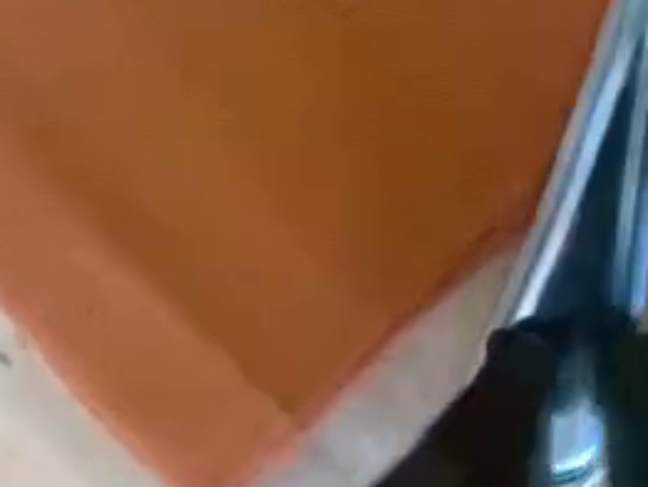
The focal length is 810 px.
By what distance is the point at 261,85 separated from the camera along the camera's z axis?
10.9 cm

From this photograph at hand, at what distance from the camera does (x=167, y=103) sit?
11.4 cm

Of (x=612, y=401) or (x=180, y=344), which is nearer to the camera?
(x=612, y=401)

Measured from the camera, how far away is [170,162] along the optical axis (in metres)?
0.12

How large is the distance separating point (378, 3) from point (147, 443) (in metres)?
0.07

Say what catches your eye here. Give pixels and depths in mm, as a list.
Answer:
- silver fork [641,88]: 89 mm

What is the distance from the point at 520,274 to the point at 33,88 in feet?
0.23

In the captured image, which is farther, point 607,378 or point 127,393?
point 127,393

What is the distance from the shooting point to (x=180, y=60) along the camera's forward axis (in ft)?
0.37

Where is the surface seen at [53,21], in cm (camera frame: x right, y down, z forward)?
(-3.5, -3.0, 11.7)

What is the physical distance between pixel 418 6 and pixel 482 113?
15 mm

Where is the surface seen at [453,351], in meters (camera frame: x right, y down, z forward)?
(0.018, 0.015, 0.109)

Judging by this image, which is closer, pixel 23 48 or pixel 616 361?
pixel 616 361

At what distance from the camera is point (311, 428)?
12.2 centimetres

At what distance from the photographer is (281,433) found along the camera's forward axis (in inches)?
4.61

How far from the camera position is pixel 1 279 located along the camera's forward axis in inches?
5.09

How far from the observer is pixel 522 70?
0.10 meters
